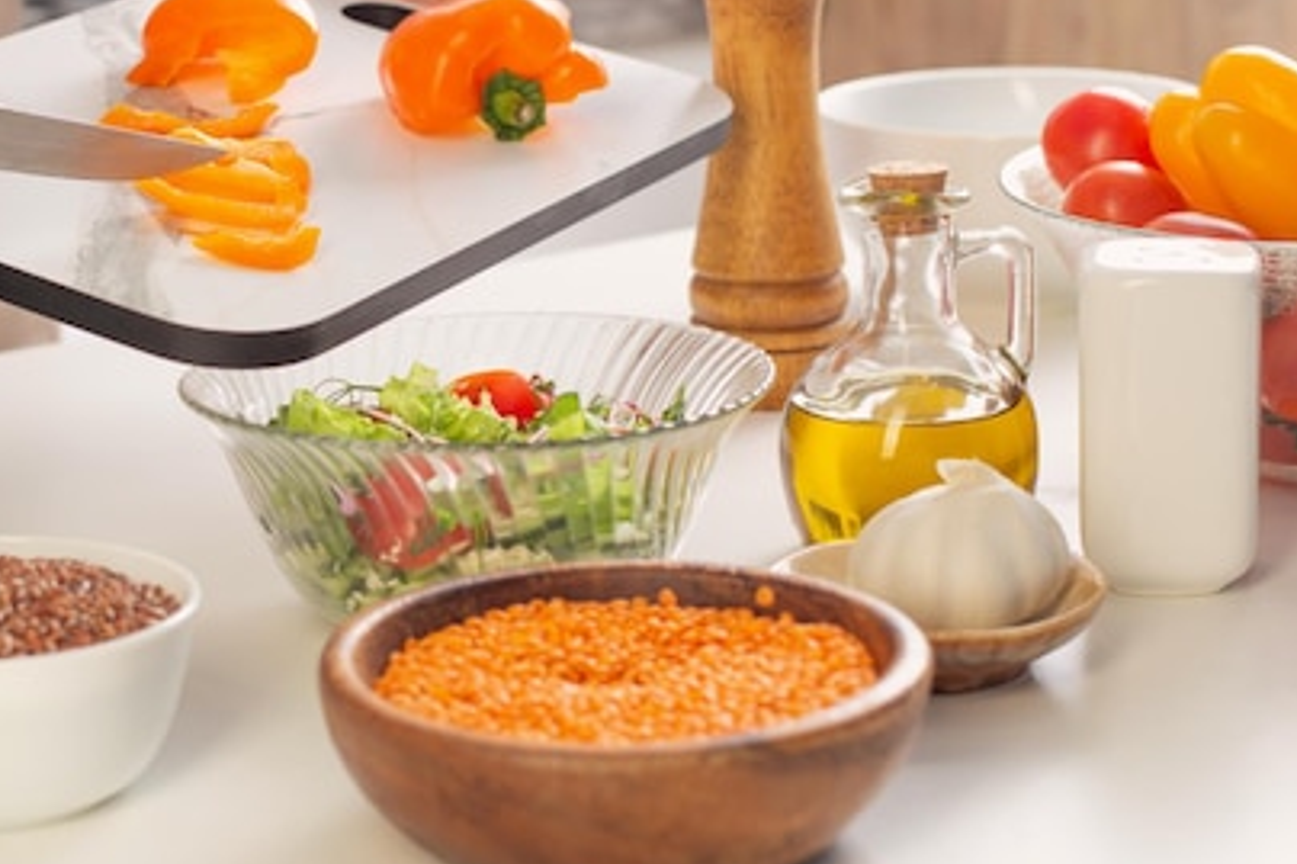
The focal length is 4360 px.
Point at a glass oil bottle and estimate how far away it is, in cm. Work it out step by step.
Position in the image: (910, 364)
Edge pixels: (855, 534), (945, 168)
Size in the image = √((945 - 855)² + (534 - 168)²) = 377 px
True size ≈ 12.5 cm
Distance from the camera = focal length × true size / size in the image = 4360 × 12.5 / 377 = 144.6 cm
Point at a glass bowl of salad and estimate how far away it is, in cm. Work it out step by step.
Position in the image: (476, 448)
Edge pixels: (239, 480), (765, 390)
Size in the image = √((765 - 239)² + (480 - 390)²) = 534 px
True size ≈ 17.2 cm
Distance from the camera = focal length × true size / size in the image = 4360 × 17.2 / 534 = 140.4 cm
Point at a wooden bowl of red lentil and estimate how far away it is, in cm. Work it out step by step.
Position in the image: (624, 724)
Edge pixels: (329, 730), (919, 717)
Size in the image = √((919 - 329)² + (730 - 717)²) = 590 px
True size ≈ 16.4 cm
Distance from the camera = focal length × true size / size in the image = 4360 × 16.4 / 590 = 121.2 cm
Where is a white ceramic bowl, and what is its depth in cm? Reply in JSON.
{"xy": [4, 701], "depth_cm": 124.5}
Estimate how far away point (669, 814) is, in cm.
118.7
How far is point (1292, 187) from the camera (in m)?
1.57
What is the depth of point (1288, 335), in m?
1.51
